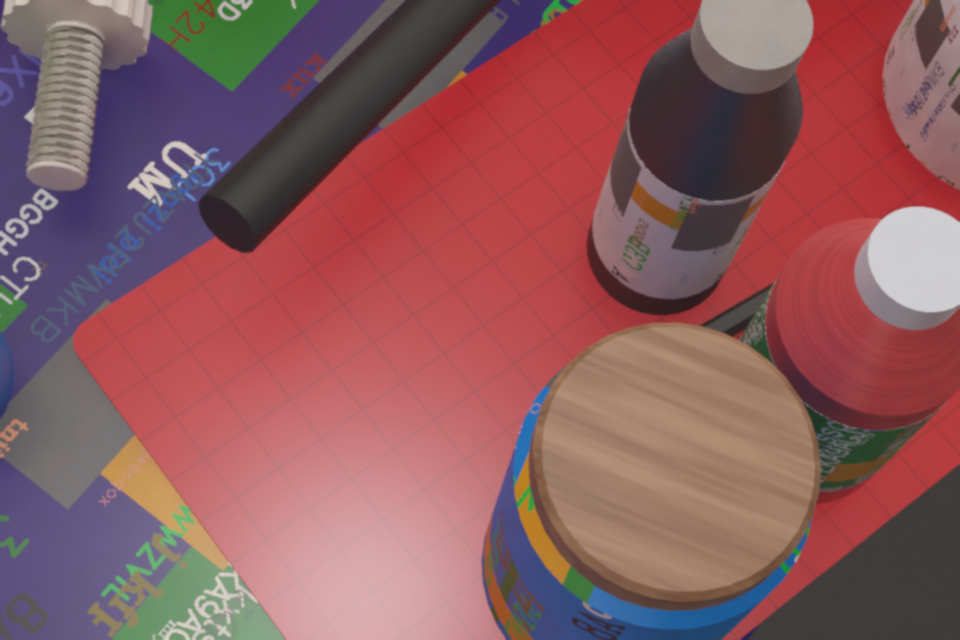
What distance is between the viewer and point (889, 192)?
0.633 meters

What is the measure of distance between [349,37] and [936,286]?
24.9 centimetres

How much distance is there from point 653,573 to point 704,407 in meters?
0.046

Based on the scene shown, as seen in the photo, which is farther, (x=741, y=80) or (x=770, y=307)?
(x=770, y=307)

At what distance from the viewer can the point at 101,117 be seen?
0.621m

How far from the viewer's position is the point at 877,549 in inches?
54.64

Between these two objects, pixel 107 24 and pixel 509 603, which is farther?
pixel 107 24

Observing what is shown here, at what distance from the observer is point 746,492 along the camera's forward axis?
1.504 ft

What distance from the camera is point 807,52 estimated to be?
651mm

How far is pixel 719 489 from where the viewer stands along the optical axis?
45.8cm

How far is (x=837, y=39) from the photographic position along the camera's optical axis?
2.146 ft

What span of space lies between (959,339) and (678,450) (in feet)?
0.308

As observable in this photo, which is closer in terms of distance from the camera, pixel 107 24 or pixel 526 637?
pixel 526 637

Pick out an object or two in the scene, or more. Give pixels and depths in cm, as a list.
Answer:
- bolt (72,74): 58.9 cm

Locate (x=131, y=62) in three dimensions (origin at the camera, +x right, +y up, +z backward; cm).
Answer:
(-11.8, 8.7, -62.0)

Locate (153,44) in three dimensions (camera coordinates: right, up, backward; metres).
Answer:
(-0.113, 0.095, -0.633)

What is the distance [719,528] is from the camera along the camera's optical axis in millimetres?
454

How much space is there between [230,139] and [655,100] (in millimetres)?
175
